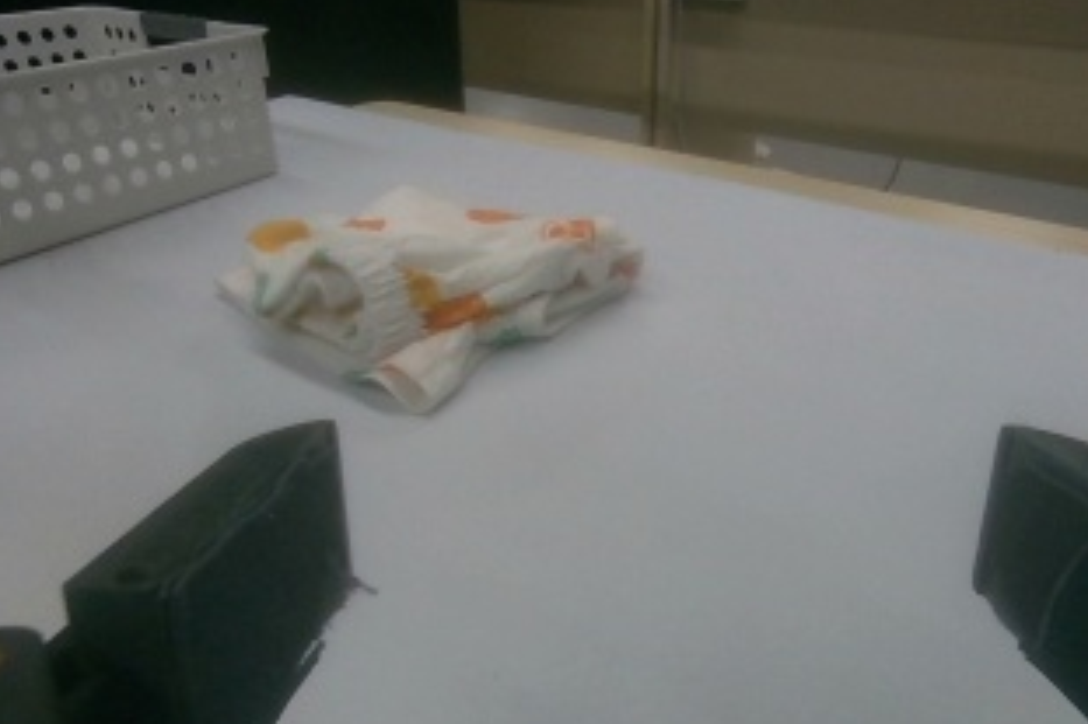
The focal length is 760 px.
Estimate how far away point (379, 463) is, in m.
0.247
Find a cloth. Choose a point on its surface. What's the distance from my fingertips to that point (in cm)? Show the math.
Where the fingertips would meet: pixel (649, 464), depth ≈ 11.2 cm
Cloth: pixel (404, 288), depth ≈ 27.3 cm
Ahead = object depth − fingertip depth = 27.3 − 11.2 = 16.1 cm
Right of the fingertips ≈ -7.5 cm
Down from the fingertips ≈ -5.1 cm
Straight-line distance = √(ahead² + right² + down²) = √(16.1² + (-7.5)² + (-5.1)²) = 18.5 cm
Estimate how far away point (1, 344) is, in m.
0.308
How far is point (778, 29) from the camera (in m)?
1.626
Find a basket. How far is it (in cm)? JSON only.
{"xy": [54, 120], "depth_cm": 36.6}
